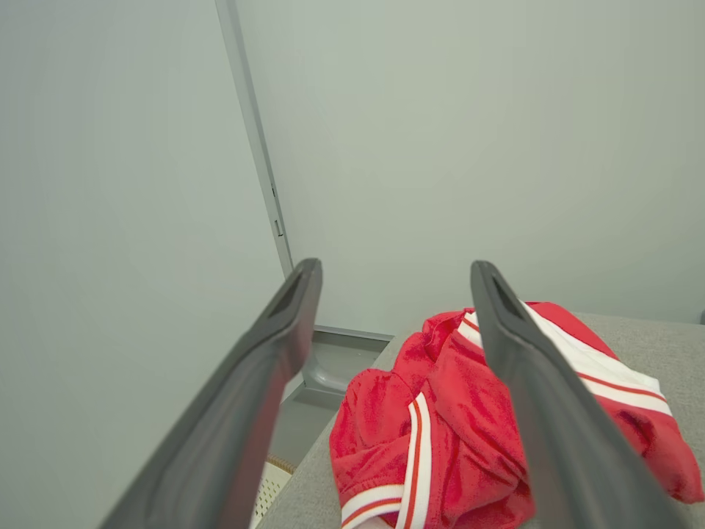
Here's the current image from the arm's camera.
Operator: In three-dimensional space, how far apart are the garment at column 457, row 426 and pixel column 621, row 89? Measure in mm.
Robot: Straight-line distance, the garment at column 457, row 426 to pixel column 621, row 89: 617 mm.
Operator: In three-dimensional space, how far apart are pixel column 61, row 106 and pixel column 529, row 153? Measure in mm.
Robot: Straight-line distance, pixel column 61, row 106 to pixel column 529, row 153: 700 mm.
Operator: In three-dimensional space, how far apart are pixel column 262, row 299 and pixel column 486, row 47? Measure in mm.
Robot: Straight-line distance, pixel column 262, row 299 to pixel column 486, row 47: 623 mm.
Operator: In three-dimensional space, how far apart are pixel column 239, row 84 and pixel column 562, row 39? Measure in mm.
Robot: Straight-line distance, pixel column 239, row 84 to pixel column 562, row 39: 559 mm.
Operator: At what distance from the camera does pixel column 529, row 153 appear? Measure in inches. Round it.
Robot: In camera coordinates, pixel column 529, row 153 has a depth of 25 in.
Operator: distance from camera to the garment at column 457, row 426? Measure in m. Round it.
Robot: Looking through the camera, the garment at column 457, row 426 is about 0.22 m away.
